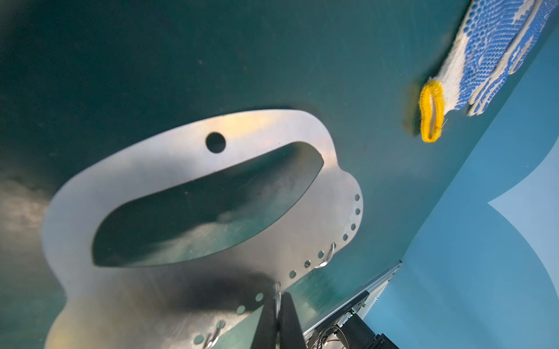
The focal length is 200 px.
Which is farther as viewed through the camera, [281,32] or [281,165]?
[281,165]

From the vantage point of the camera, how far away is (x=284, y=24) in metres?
0.08

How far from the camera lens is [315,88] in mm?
103

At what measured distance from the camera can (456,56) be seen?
0.528 ft

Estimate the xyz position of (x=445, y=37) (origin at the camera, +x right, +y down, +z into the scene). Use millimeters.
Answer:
(131, -113, 151)

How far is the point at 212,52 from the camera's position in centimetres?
6.9

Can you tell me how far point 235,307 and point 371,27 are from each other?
0.505 feet

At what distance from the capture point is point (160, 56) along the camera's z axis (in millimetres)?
62

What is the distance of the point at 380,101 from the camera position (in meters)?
0.14

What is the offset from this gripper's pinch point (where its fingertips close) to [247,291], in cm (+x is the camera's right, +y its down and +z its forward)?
(-1.4, -0.4, 0.8)

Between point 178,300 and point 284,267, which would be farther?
point 284,267

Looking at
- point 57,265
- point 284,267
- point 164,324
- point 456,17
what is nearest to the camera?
point 57,265

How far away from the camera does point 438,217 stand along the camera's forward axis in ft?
1.68

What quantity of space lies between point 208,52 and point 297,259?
0.336 feet

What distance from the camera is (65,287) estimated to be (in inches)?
2.65

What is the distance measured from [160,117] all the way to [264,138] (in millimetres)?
42

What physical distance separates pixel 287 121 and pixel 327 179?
0.05 meters

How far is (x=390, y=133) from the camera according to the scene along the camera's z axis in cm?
17.4

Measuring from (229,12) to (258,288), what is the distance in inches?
4.38

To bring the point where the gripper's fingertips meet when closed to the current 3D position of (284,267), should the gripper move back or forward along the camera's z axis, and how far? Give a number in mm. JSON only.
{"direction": "forward", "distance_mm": 18}

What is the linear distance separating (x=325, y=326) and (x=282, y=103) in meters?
0.42

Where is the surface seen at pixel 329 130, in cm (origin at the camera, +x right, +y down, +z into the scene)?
(3.5, -3.8, 12.5)

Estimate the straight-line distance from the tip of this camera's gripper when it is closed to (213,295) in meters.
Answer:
0.03

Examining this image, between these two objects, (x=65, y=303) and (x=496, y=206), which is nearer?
(x=65, y=303)

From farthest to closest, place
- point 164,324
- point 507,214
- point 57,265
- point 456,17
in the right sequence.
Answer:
point 507,214
point 456,17
point 164,324
point 57,265

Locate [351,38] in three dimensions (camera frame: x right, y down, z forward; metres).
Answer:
(0.039, -0.075, 0.101)

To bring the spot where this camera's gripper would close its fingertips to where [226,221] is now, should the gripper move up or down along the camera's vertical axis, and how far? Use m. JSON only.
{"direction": "up", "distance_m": 0.037}
